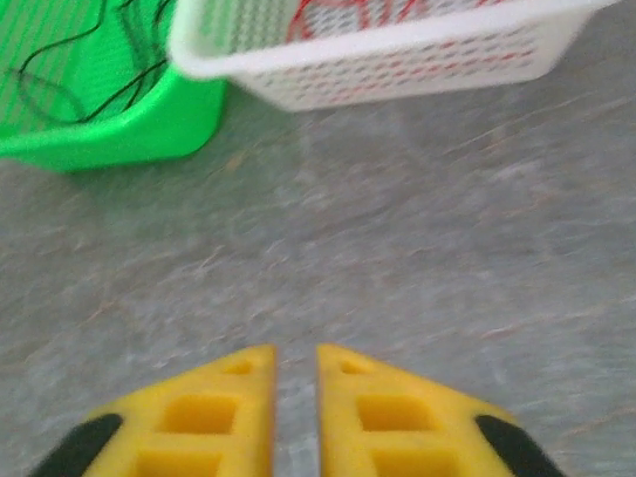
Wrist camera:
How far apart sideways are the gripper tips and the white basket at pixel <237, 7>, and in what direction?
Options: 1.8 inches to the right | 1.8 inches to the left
1.8 inches to the left
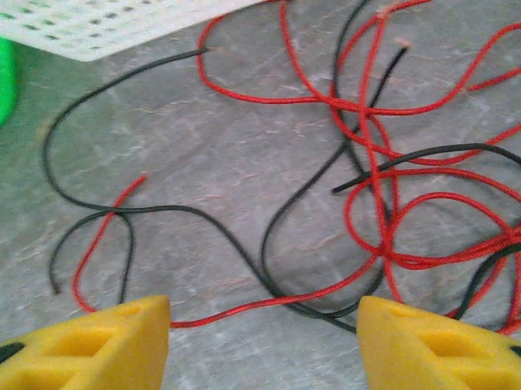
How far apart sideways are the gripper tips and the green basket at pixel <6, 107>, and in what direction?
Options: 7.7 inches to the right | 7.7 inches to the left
7.7 inches to the left
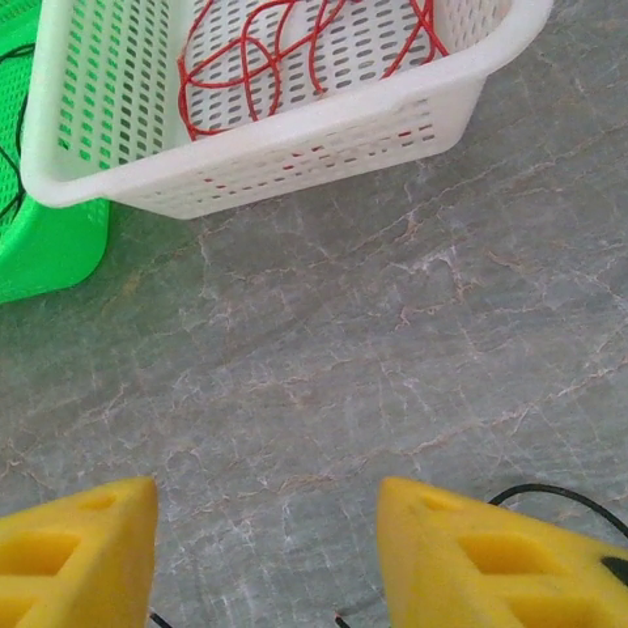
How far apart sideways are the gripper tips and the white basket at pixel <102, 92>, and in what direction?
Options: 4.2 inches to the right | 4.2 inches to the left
4.2 inches to the left
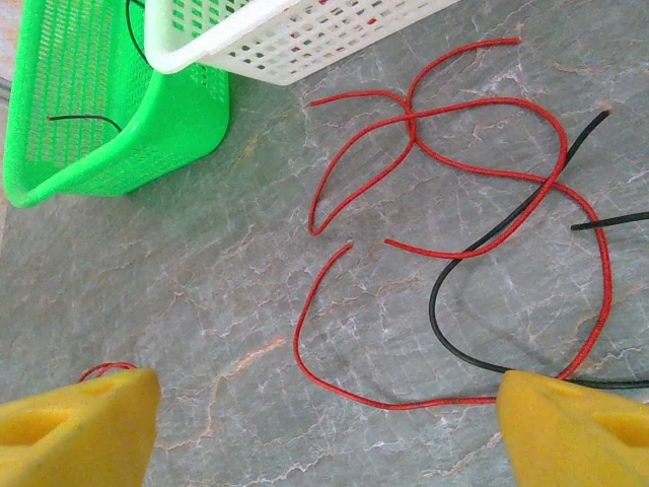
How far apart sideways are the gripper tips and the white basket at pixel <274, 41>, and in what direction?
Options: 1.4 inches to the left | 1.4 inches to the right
1.4 inches to the left
